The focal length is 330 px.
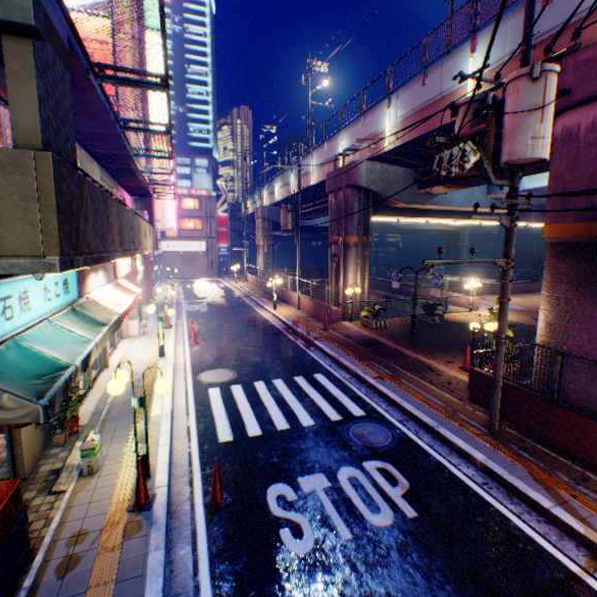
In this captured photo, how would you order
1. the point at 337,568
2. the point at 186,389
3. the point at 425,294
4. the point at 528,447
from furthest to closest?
the point at 425,294
the point at 186,389
the point at 528,447
the point at 337,568

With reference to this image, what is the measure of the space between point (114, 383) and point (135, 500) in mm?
2100

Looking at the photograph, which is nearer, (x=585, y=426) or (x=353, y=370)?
(x=585, y=426)

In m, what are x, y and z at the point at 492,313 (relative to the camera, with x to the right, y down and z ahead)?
(6.74, 0.52, 11.40)

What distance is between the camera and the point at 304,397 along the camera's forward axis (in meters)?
10.3

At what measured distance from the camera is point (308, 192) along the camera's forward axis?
28.9 metres

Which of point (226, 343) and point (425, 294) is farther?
point (425, 294)

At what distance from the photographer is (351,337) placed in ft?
53.0

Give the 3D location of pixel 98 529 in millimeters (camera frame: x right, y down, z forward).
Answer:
(-3189, 3669, 5285)

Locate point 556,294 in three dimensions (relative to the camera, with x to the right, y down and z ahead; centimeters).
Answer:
(691, -12, 877)

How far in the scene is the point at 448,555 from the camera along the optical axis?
16.8ft

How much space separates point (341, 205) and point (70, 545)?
17953 millimetres

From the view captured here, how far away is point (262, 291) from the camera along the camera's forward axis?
32.7 m

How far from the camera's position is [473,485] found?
6.61m

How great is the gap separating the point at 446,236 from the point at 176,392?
51.6 m

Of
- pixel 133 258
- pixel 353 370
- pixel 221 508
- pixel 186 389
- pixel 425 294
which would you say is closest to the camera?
pixel 221 508

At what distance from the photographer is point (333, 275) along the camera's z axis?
820 inches

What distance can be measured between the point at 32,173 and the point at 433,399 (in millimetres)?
10278

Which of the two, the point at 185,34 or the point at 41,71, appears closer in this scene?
the point at 41,71

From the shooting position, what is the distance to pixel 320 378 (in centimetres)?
1185

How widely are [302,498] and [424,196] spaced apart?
18.4m

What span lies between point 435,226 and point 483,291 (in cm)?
2018

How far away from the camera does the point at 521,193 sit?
20.2m
